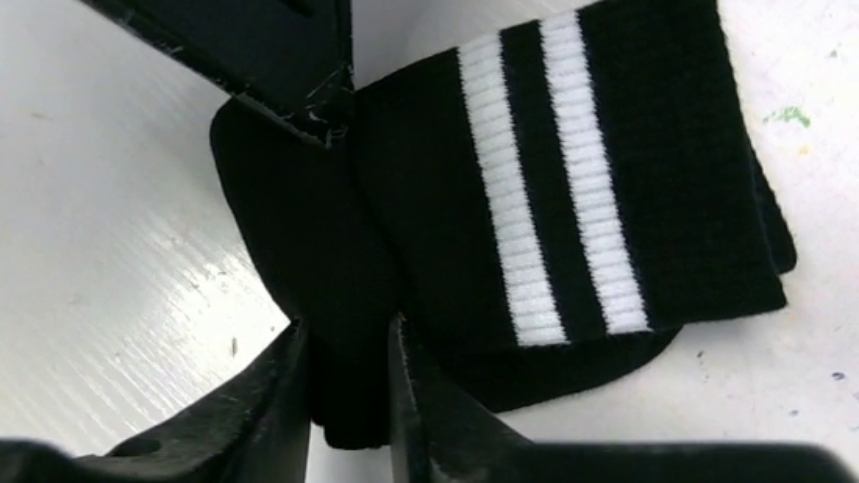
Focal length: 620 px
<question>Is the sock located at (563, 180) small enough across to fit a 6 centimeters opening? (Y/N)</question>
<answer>N</answer>
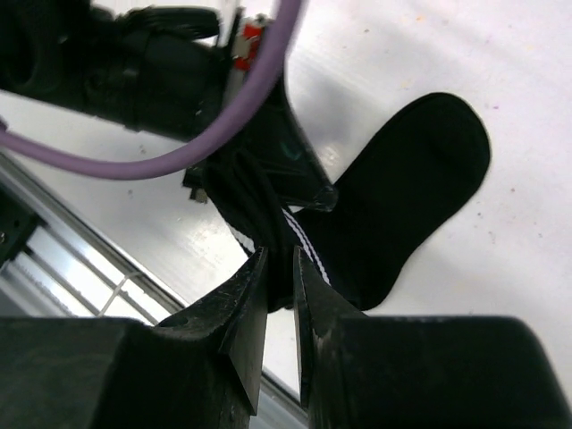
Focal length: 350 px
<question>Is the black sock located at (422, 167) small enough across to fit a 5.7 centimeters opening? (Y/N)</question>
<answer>N</answer>
